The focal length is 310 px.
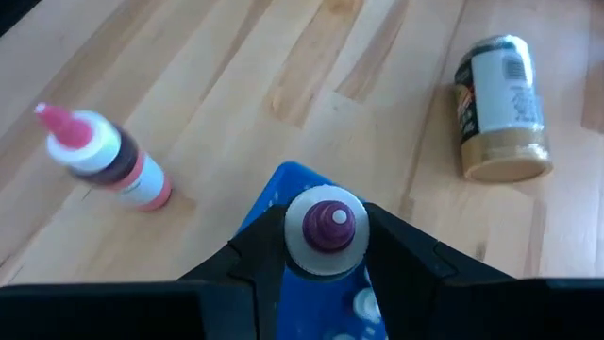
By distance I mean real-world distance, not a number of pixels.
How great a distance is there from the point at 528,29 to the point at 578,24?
0.067m

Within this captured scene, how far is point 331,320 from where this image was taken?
0.698 ft

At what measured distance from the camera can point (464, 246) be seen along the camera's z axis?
9.56 inches

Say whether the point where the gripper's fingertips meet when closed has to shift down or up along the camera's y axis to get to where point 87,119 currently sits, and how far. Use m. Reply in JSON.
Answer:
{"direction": "up", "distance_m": 0.042}

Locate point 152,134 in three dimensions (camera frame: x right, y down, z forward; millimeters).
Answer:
(-121, -29, 251)

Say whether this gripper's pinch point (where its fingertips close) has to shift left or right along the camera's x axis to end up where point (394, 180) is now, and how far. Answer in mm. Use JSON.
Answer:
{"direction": "right", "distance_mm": 68}

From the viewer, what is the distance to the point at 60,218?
221 millimetres

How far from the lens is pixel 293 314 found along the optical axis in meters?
0.213

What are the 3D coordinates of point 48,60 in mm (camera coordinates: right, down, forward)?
(-219, -94, 265)

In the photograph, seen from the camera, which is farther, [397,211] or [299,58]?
[299,58]

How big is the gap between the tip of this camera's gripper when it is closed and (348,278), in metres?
0.132

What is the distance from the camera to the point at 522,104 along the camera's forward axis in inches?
8.85

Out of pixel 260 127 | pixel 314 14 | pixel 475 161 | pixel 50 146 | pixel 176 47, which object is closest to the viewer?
pixel 50 146

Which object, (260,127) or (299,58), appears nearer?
(260,127)

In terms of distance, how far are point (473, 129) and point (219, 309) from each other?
25.0 centimetres

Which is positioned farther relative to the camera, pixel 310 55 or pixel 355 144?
pixel 310 55

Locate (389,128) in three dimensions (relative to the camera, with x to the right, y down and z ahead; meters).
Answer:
(0.079, -0.036, 0.274)

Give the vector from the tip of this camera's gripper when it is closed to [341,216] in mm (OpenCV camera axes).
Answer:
(1, -5, -20)

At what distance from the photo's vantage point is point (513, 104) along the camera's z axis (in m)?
0.225

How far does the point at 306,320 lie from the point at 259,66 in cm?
21.6

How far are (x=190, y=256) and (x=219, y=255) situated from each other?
169mm

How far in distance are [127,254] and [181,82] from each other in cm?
14.8

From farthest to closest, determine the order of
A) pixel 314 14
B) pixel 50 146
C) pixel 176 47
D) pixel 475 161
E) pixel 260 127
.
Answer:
pixel 314 14
pixel 176 47
pixel 260 127
pixel 475 161
pixel 50 146

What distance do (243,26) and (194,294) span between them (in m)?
0.308

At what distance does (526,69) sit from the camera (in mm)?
237

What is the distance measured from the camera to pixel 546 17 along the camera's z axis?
1.136ft

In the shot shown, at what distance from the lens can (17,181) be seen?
22.7 cm
